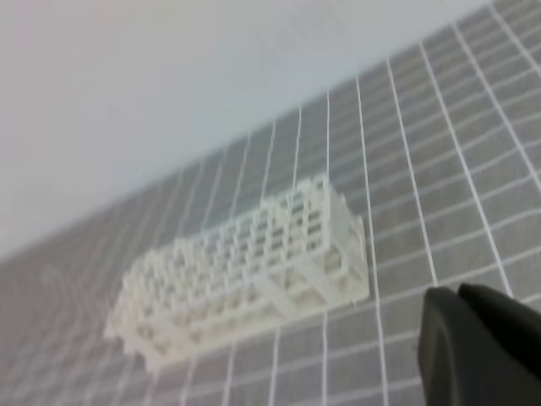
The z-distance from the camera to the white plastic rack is 39.8 cm.
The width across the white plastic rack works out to 11.2 cm.
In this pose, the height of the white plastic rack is 6.6 cm.
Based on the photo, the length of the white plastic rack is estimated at 25.8 cm.
